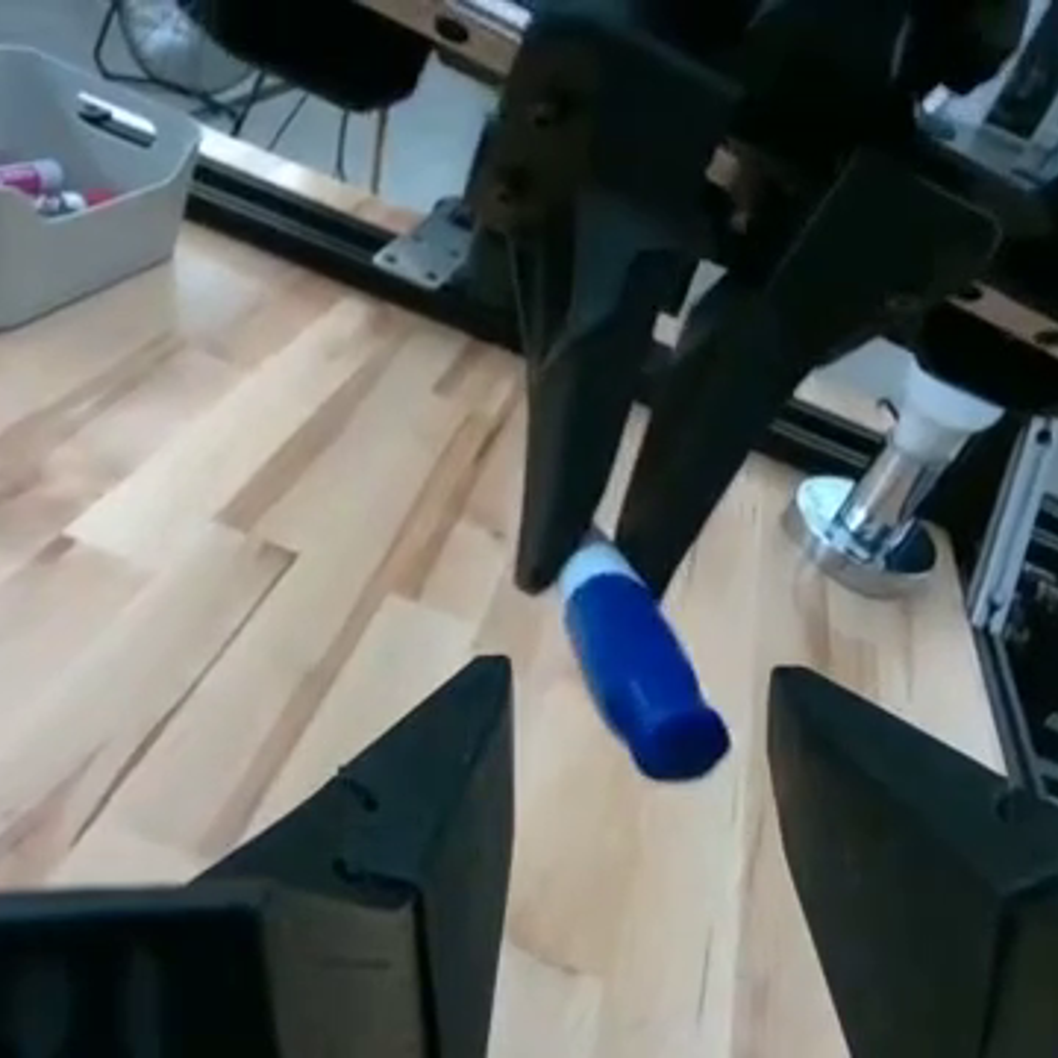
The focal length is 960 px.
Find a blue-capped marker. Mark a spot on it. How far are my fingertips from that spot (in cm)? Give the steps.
Where the fingertips would meet: at (655, 704), depth ≈ 11.0 cm
Blue-capped marker: at (639, 677), depth ≈ 9.8 cm
Forward = object depth − fingertip depth = 9.8 − 11.0 = -1.2 cm
Right of the fingertips ≈ -0.3 cm
Down from the fingertips ≈ -0.5 cm
Total distance = √(forward² + right² + down²) = √((-1.2)² + (-0.3)² + (-0.5)²) = 1.3 cm
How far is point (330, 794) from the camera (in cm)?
7.3
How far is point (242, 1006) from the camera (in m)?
0.037
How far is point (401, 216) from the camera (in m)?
0.759
